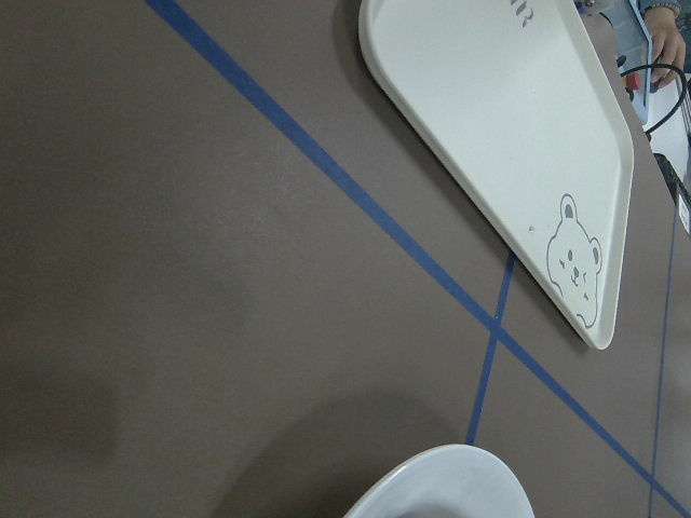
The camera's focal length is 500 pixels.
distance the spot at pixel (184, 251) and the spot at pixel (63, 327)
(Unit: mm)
Estimated: 49 mm.
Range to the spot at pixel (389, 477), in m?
I'd estimate 0.208 m.
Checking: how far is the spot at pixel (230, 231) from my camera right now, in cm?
The camera is 20.6 cm from the spot at pixel (230, 231).
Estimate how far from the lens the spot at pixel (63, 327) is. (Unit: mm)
Roughly 160 mm from the viewpoint.
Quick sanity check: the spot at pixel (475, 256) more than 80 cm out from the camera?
no
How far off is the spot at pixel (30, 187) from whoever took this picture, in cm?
15.6 cm, roughly.
